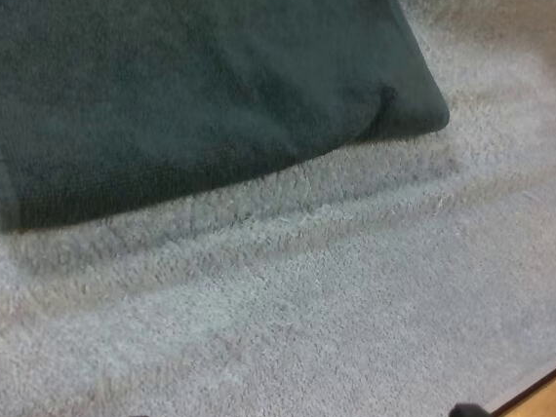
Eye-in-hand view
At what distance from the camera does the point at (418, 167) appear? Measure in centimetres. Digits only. 38.2
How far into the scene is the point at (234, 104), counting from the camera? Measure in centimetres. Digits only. 32.7
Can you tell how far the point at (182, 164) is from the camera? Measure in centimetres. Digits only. 30.0
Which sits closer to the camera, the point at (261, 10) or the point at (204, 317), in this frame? point at (204, 317)
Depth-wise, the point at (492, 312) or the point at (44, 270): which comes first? point at (44, 270)
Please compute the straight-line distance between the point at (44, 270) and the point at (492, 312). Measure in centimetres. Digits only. 26.7
